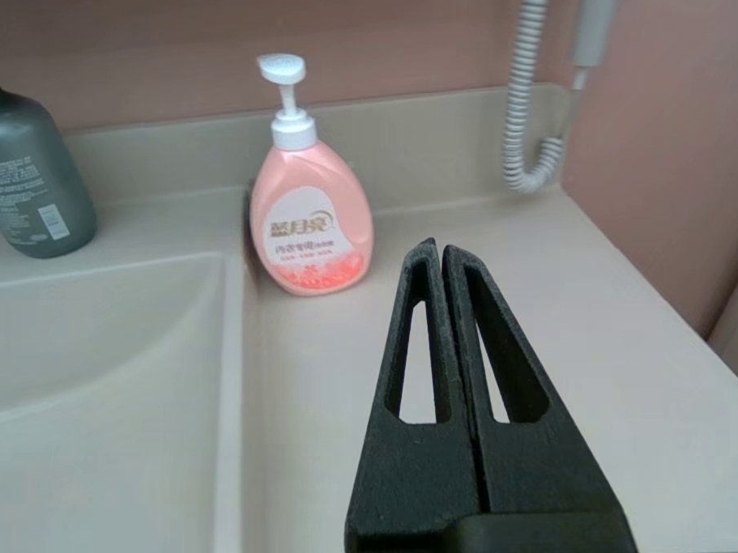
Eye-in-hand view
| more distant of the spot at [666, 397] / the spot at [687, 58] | the spot at [687, 58] |
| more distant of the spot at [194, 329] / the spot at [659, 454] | the spot at [194, 329] |
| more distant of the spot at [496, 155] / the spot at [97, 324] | the spot at [496, 155] |
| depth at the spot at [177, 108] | 52 cm |
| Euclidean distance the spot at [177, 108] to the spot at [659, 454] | 52 cm |
